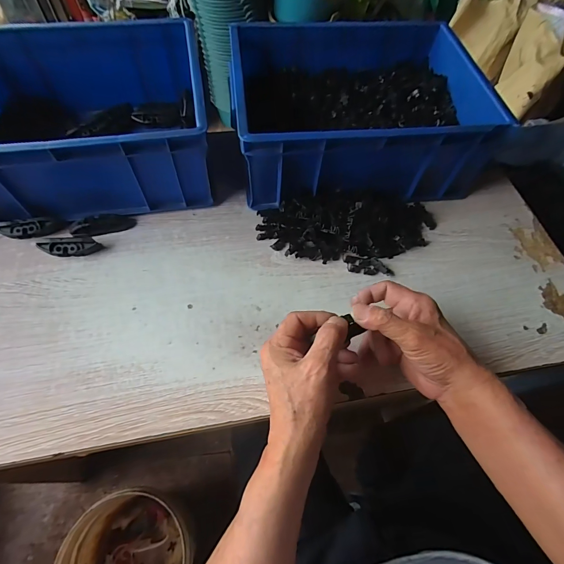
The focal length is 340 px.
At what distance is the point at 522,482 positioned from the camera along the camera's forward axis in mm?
281

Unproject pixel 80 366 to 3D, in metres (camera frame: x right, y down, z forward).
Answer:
(-0.219, 0.092, 0.366)

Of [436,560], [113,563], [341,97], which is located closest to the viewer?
[436,560]

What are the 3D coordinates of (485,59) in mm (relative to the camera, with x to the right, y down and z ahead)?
(771, -841, 1273)

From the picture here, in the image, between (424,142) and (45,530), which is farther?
(45,530)

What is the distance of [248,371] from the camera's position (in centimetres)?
37.2

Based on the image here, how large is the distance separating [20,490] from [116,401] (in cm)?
89.8

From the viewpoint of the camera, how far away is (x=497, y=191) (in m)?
0.52

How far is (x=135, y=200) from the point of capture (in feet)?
1.47

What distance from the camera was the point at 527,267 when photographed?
17.82 inches

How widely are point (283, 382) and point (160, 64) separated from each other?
0.53 meters

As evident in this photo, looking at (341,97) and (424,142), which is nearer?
(424,142)

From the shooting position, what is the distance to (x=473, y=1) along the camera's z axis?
118.3cm

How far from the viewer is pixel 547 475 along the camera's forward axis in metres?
0.27

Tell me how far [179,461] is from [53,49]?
38.37 inches

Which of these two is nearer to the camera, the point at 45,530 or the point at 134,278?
the point at 134,278

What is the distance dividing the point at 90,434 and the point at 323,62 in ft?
1.97

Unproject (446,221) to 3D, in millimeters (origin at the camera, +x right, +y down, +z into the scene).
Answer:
(237, -87, 486)

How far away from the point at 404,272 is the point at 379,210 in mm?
90

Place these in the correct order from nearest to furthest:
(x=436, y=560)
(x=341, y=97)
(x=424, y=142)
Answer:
(x=436, y=560), (x=424, y=142), (x=341, y=97)

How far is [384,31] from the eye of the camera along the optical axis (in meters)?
0.52

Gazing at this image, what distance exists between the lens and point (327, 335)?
30.0 centimetres

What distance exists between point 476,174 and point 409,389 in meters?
0.33
